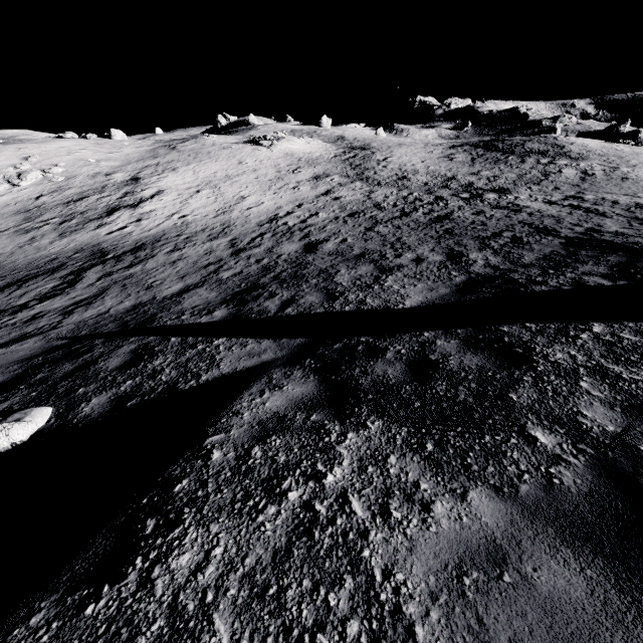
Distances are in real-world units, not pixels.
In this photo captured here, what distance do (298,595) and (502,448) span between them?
1.84m

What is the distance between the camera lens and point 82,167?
28.4m

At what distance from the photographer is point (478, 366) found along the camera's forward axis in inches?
149

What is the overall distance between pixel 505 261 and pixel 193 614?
29.7 feet

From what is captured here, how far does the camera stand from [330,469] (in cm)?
252

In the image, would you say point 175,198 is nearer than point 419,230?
No

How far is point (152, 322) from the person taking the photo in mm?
7633

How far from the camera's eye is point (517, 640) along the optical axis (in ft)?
4.48

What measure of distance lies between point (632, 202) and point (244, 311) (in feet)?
55.4

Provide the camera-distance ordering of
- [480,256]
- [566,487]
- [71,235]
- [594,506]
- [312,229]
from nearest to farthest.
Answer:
[594,506], [566,487], [480,256], [312,229], [71,235]

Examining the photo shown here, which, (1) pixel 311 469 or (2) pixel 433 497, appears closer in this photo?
(2) pixel 433 497

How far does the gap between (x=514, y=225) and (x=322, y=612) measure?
13.0 meters

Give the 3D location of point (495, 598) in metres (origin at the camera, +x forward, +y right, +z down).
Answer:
(1.54, 0.84, 1.33)

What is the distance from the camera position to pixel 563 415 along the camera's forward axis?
9.16 feet

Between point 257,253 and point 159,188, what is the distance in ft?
57.0

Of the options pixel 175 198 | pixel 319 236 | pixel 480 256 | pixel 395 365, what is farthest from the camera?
pixel 175 198

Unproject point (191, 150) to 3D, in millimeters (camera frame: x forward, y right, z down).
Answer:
(34562, -13987, -18415)

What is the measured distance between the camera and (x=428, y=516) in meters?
2.03

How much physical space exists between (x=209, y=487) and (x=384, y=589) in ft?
4.61

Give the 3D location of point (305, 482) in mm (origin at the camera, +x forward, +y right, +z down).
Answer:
(2396, -116, 1202)

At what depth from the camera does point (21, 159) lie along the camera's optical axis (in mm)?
28094

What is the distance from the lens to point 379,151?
38094 mm

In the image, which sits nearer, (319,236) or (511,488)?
(511,488)
